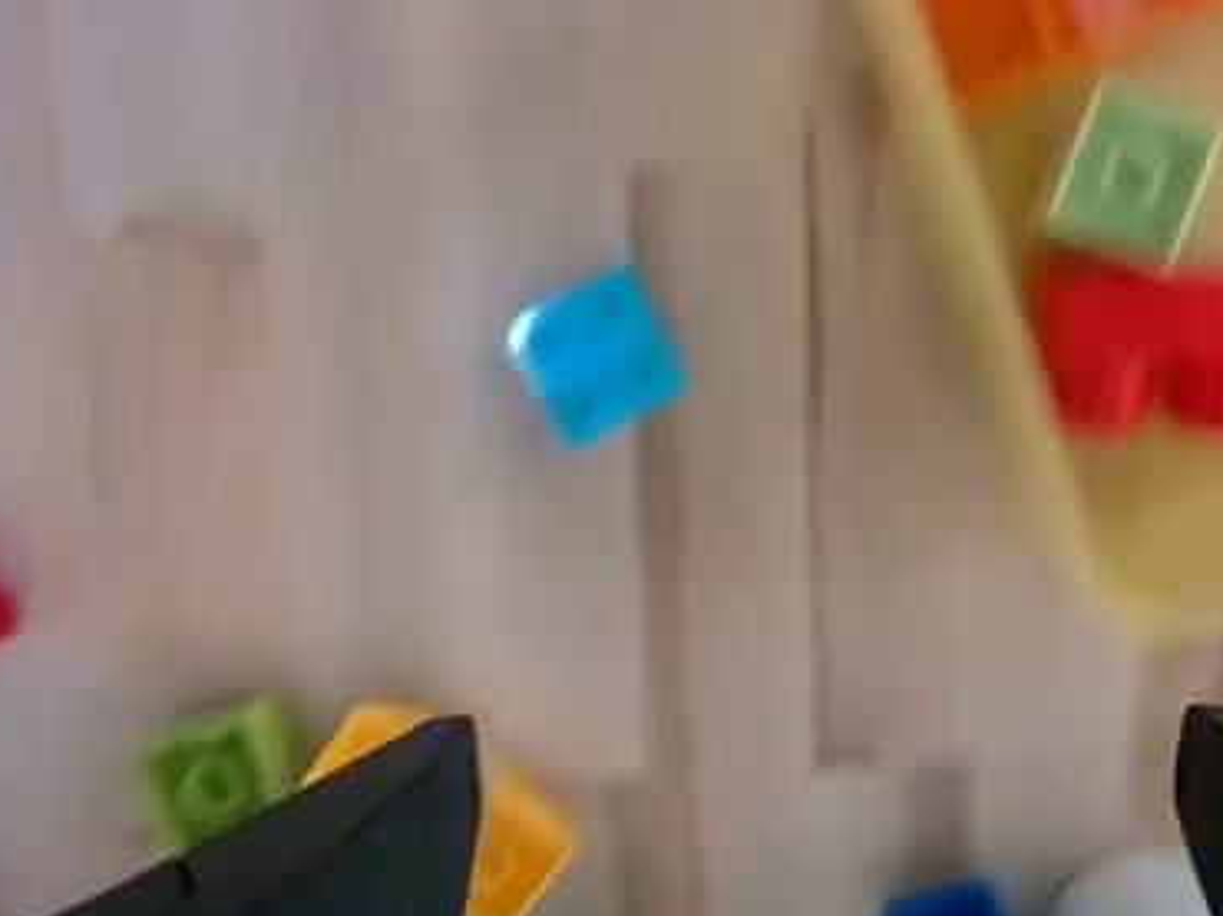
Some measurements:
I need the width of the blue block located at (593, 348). Probably around 0.03 metres.
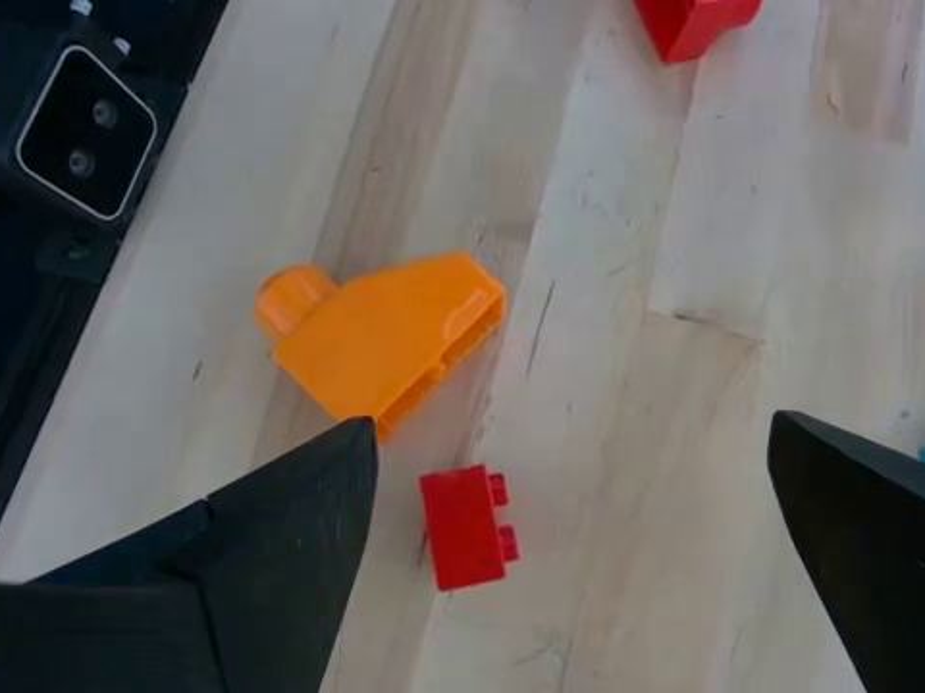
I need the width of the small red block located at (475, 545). Probably around 0.02 metres.
